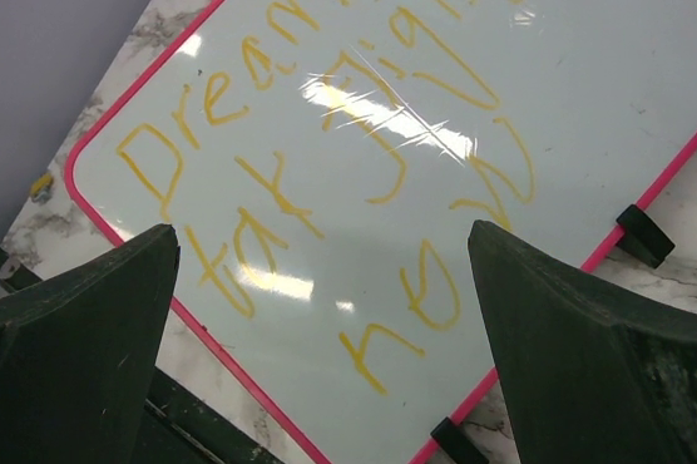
<question>Which direction word would mislead someone about where the black clip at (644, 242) is relative to the yellow lettering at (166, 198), right or left?</question>
<answer>left</answer>
<question>After rotating the image a quarter turn to the right, would the black clip sit below or above the yellow lettering?</question>
<answer>below</answer>
